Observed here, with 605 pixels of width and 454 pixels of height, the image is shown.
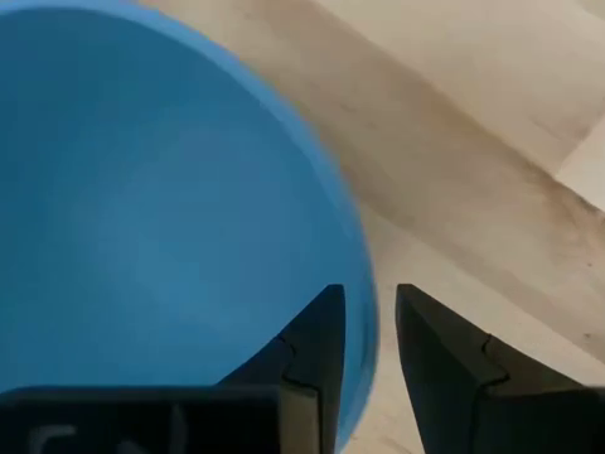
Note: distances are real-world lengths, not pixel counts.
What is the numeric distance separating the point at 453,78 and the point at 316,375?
0.114 m

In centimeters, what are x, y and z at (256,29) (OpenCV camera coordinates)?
(-1.6, -7.2, 15.1)

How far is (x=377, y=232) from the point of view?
0.160 m

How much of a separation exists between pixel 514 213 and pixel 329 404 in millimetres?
104

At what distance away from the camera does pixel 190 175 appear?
156 millimetres

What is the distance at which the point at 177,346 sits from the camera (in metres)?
0.169

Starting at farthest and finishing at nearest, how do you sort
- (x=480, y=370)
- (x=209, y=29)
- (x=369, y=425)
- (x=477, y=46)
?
(x=369, y=425)
(x=209, y=29)
(x=477, y=46)
(x=480, y=370)

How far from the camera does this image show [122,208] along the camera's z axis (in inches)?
6.53

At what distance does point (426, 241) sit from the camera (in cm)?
15.5

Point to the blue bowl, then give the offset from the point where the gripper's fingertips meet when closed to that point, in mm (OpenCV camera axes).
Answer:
[126,201], offset (-88, -29, 57)

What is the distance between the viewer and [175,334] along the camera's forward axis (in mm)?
171

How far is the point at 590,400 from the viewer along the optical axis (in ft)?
0.121

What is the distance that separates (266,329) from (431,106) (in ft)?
0.340

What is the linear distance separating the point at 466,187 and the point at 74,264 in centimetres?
15.3

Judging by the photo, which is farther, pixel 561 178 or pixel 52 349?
pixel 52 349

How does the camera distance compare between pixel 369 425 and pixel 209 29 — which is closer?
pixel 209 29

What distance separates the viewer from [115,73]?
0.137m

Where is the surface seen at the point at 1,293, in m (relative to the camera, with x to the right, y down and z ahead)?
(-0.110, 0.024, 0.159)
